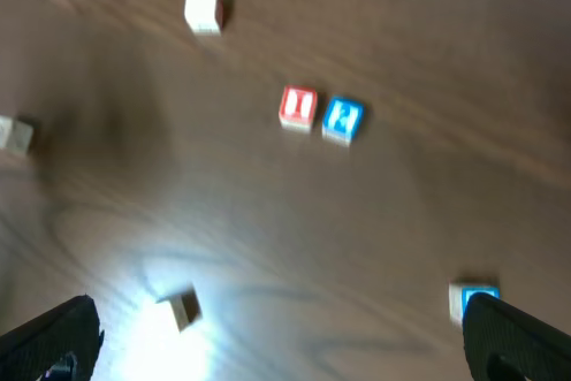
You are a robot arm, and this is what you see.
Input: How far should the jaws open to grab the red-and-white block @ (x=297, y=108) (centimetres)? Answer in a sentence.
Output: It measures about 3.1 centimetres.
Input: What's the range from the camera to the red-and-white block @ (x=297, y=108) (centimetres)? Tell me briefly.
Output: Roughly 34.3 centimetres from the viewpoint.
